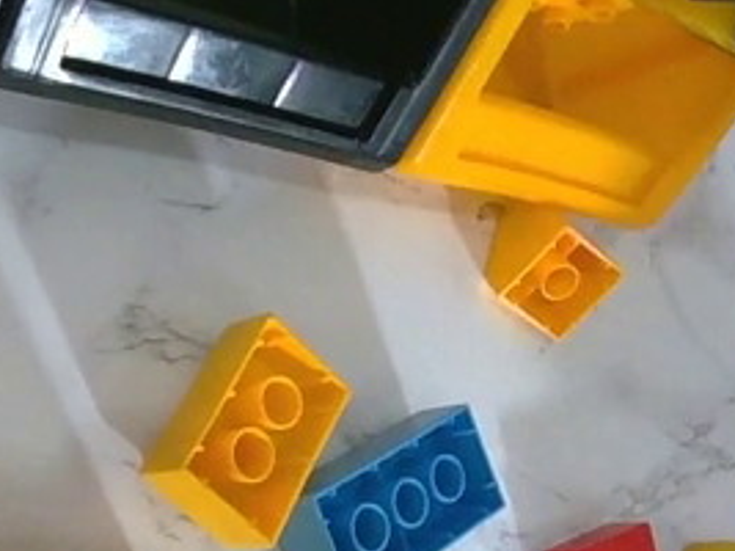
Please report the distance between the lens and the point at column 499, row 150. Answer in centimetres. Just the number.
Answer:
31.9
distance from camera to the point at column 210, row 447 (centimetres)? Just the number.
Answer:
25.5
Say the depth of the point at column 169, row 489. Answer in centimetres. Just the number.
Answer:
25.5
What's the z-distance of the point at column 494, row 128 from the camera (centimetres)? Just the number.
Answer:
31.2
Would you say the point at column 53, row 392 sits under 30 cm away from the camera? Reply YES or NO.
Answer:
YES
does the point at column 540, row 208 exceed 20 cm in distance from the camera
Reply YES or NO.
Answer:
YES
